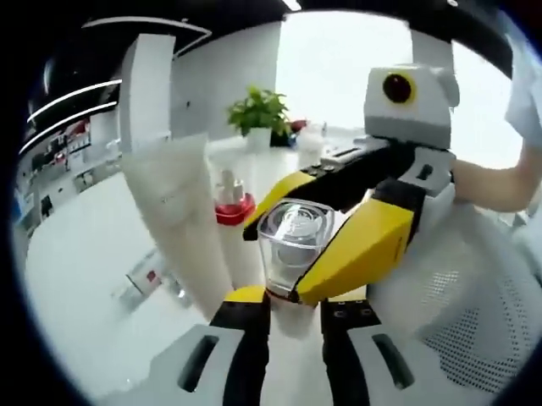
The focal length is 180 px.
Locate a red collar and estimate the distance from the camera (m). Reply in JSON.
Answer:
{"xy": [233, 212], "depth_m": 0.130}

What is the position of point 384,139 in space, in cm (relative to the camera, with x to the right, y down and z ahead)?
(7.7, -5.5, 12.3)

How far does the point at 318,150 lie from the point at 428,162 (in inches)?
26.95

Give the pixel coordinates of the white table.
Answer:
(93, 254)

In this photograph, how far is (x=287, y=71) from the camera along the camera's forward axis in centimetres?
176.8

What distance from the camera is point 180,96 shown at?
2191mm

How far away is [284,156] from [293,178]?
0.771 m

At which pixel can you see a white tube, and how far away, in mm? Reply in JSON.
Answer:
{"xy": [178, 211], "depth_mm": 83}

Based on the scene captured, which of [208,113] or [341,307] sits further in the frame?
[208,113]

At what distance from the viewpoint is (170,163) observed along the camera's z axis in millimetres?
75

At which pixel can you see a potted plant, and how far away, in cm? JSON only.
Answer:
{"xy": [258, 114], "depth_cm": 79.8}

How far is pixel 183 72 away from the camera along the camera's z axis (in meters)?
1.986

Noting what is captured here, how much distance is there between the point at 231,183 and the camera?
0.125 metres

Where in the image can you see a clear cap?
(292, 241)

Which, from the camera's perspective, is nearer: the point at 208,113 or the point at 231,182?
the point at 231,182

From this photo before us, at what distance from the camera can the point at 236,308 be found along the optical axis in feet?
0.250

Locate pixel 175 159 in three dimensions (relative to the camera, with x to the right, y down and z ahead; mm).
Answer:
(-59, -25, 77)

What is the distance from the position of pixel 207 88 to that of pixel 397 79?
2.963 metres

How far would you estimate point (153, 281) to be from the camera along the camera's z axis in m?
0.180

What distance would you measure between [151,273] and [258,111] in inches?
33.81

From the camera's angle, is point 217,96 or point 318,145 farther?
point 217,96

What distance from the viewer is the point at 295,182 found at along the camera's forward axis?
9.9 cm
